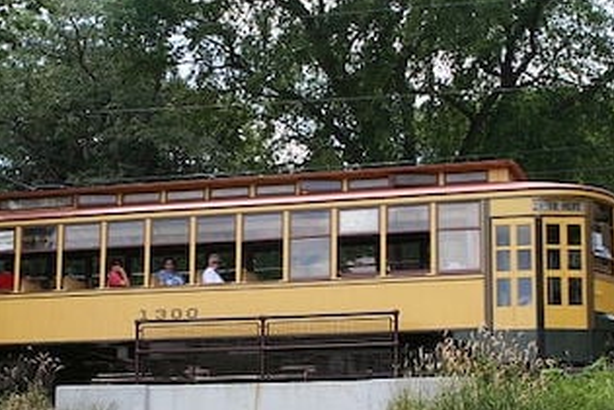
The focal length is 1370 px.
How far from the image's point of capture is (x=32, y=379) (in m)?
22.6

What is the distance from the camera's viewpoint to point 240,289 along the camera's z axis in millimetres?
21811

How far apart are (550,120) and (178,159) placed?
31.0 feet

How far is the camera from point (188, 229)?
22.3 m

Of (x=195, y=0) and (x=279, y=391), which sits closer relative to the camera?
(x=279, y=391)

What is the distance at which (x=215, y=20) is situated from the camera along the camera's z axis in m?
34.8

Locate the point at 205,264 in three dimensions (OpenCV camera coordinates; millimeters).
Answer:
(-1643, 964, 22212)

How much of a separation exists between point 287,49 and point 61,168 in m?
6.79

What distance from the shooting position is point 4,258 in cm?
2331

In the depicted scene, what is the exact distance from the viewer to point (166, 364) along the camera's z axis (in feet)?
72.5

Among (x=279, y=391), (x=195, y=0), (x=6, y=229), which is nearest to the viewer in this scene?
(x=279, y=391)

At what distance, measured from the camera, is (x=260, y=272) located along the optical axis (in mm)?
21967

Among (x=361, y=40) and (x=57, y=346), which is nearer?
(x=57, y=346)

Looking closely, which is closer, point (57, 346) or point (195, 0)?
point (57, 346)

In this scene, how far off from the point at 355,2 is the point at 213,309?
47.0 ft

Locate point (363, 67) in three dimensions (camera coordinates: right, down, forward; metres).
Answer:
(1.43, -3.47, 34.87)

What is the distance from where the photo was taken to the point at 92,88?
115ft

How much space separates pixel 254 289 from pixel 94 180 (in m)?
13.3

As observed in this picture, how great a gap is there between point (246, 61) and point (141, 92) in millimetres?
2795

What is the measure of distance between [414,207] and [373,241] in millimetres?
824

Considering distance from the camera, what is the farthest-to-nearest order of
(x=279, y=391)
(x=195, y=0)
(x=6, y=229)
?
(x=195, y=0)
(x=6, y=229)
(x=279, y=391)

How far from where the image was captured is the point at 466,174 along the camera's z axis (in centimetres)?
2177

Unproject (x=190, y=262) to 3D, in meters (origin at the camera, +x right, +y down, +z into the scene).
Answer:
(-1.90, 0.93, 22.25)
